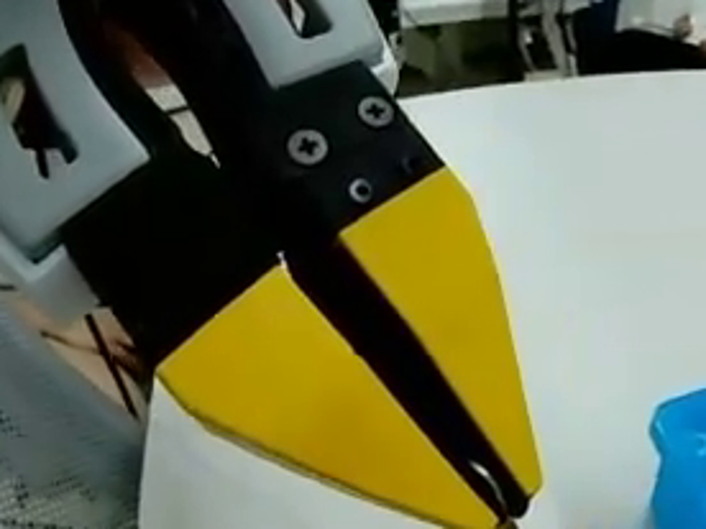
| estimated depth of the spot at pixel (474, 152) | 49cm |
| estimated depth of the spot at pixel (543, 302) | 29cm |
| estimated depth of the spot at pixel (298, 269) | 8cm |
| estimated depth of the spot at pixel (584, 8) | 199cm |
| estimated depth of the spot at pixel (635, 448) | 19cm |
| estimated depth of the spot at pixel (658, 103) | 56cm |
